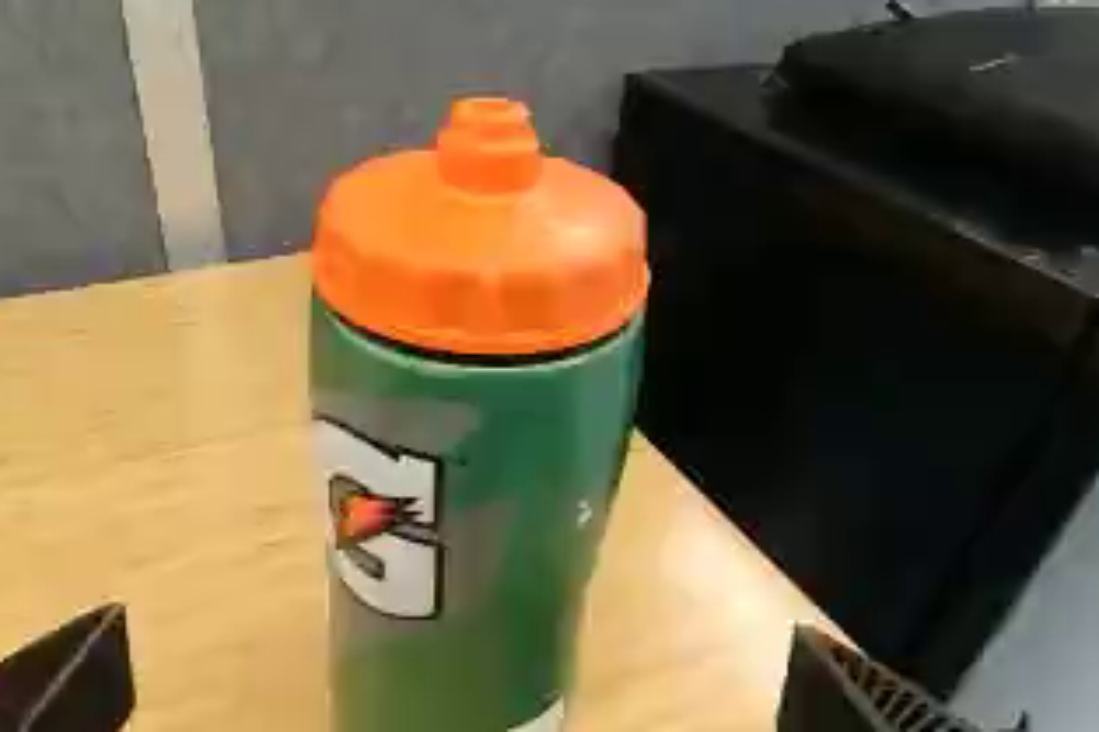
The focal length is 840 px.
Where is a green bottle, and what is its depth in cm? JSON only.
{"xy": [481, 278], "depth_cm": 14.4}
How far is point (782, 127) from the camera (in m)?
0.563
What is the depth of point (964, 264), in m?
0.427
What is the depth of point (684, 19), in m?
0.654
